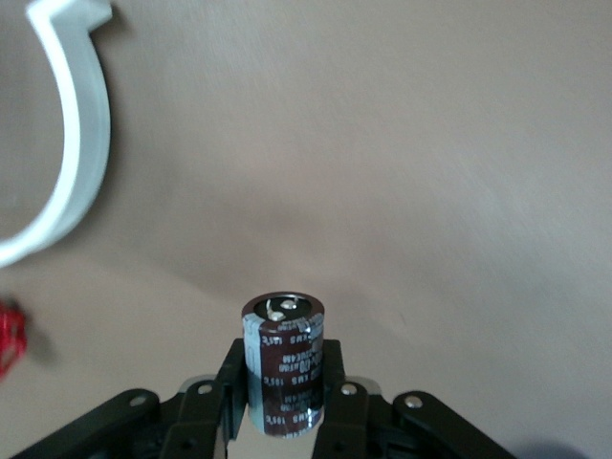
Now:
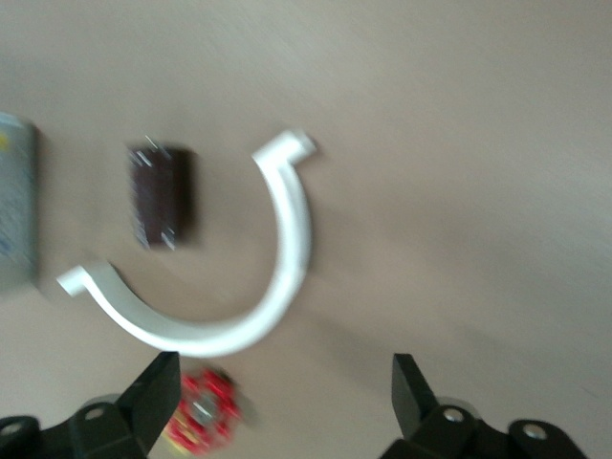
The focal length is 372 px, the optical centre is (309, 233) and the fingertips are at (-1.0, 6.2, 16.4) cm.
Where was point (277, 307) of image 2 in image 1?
[62, 211]
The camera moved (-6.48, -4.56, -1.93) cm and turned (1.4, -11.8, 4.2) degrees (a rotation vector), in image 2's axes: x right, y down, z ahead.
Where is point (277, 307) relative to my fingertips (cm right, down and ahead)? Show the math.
In image 1: (62, 211)
Lens distortion: small
With the camera's turn undone = (62, 211) rotated by (-1.4, 11.8, -4.2) degrees = (160, 236)
Disparity in x = 160 - 277 = -117 px
Pixels from centre = 160 - 309 = -149 px
Depth = (focal length * move right - pixels from centre * move ahead) / disparity = (372 * (-6.48) - (-149) * (-1.93)) / (-117) = (-2410.56 - 287.57) / (-117) = -2698.13 / (-117) = 23.1 cm
Right of the camera = (x - centre x) * depth / focal length = (277 - 309) * 23.1 / 372 = -2.0 cm
Down from the camera = (y - centre y) * depth / focal length = (307 - 233) * 23.1 / 372 = 4.6 cm
Offset = (right, down, depth) - fingertips = (-2.0, 4.6, 23.1) - (-1.0, 6.2, 16.4) = (-1.0, -1.6, 6.7) cm
Between the fingers? no
